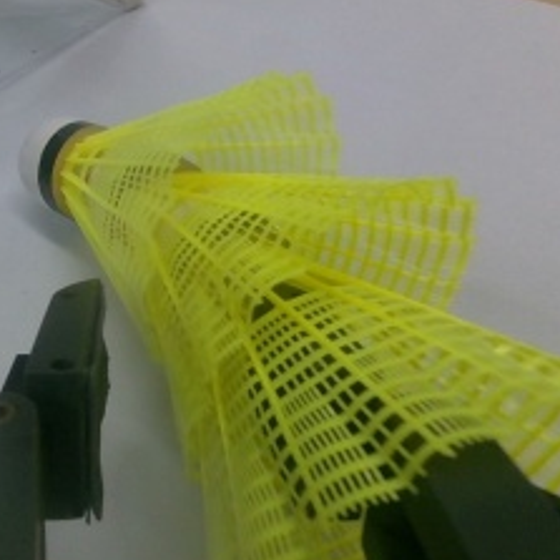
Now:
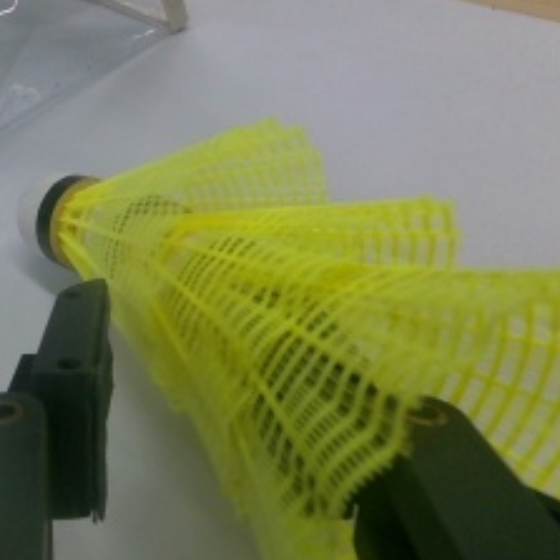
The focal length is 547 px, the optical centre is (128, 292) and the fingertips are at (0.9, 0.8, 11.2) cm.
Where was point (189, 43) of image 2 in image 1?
[147, 23]
